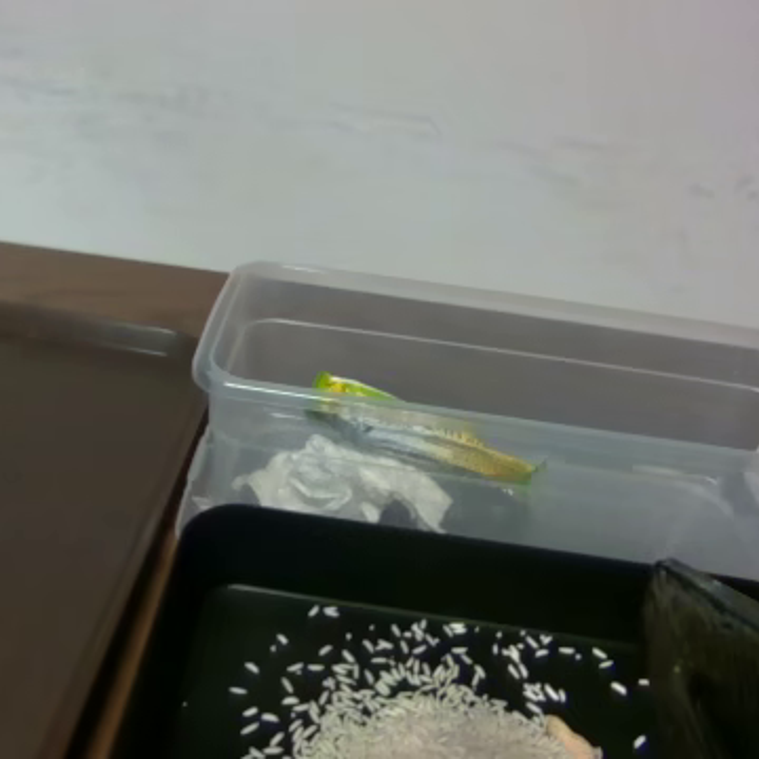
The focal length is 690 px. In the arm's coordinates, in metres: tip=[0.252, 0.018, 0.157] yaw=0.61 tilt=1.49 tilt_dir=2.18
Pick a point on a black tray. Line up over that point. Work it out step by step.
Black tray: pixel (268, 561)
Where the gripper would land: below the image
Error right in the image ≈ 0.002 m
Error up in the image ≈ 0.161 m
Image right, in the arm's axes = (cos(yaw), sin(yaw)) = (cos(0.61), sin(0.61)) = (0.820, 0.573)
Image up, in the arm's axes = (-sin(yaw), cos(yaw)) = (-0.573, 0.820)
Move = error right × image right + error up × image up = 0.002 × (0.820, 0.573) + 0.161 × (-0.573, 0.820) = (-0.091, 0.133) m
Target = tip + move = (0.252, 0.018) + (-0.091, 0.133) = (0.161, 0.151) m
Distance to move = √((-0.091)² + 0.133²) = 0.161 m
Lined up before the move (within 0.02 m)? 0.161 ≥ 0.02, so no
